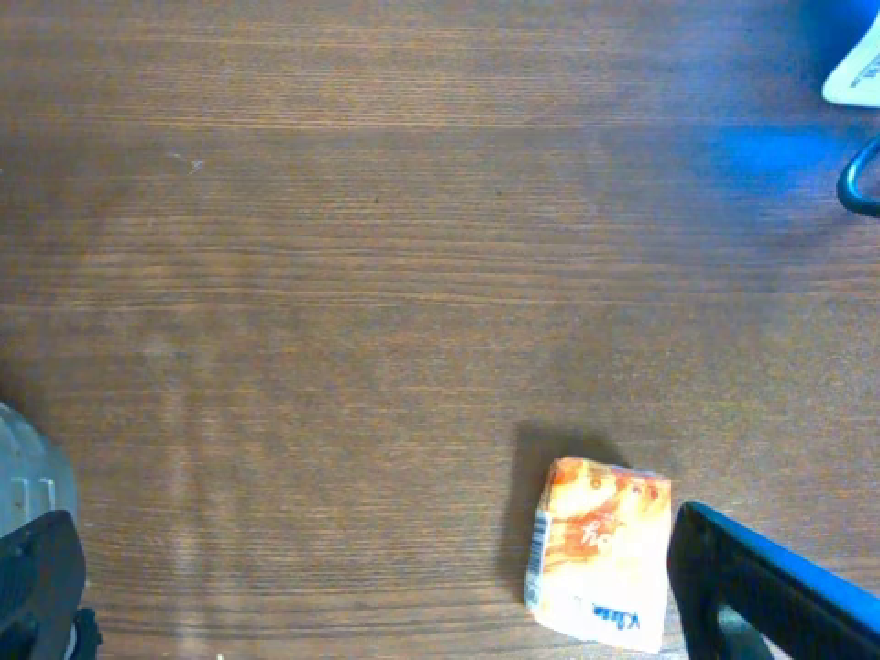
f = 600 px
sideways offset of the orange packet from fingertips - right by 9.7 cm
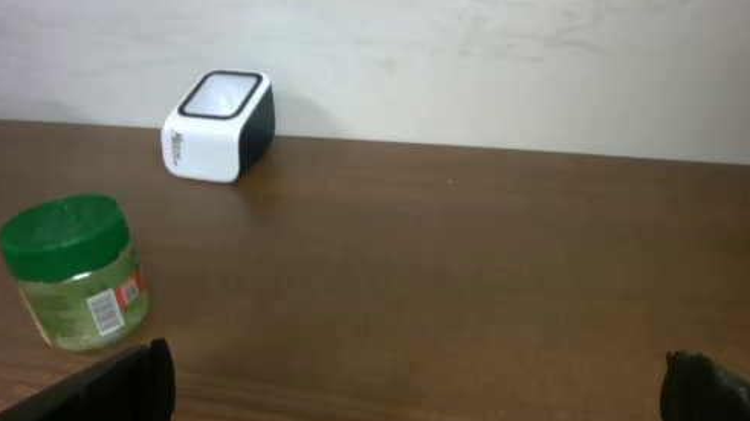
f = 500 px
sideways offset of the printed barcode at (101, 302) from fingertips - left by 19.2 cm
